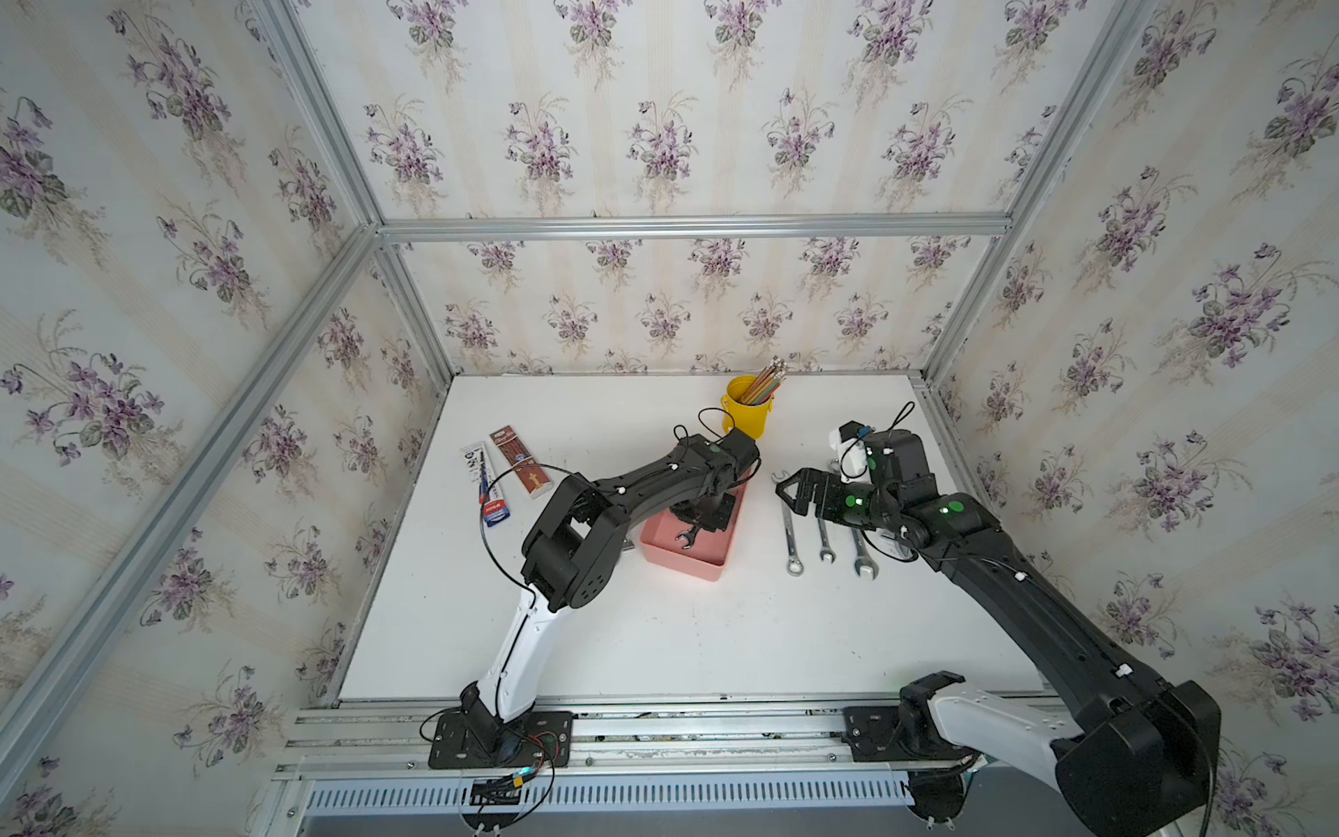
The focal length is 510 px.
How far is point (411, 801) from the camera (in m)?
0.702
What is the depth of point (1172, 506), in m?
0.700
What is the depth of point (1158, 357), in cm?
71.7
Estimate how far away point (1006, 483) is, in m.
1.029
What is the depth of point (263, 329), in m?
0.722
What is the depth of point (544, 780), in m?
0.706
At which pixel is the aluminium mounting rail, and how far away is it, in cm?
(321, 741), 75.9 cm
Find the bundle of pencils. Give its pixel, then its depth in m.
(770, 374), 1.010 m
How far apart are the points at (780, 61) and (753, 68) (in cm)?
4.3
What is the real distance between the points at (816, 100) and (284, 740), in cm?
128.0
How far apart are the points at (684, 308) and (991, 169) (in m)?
0.623
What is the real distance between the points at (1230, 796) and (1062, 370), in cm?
61.0
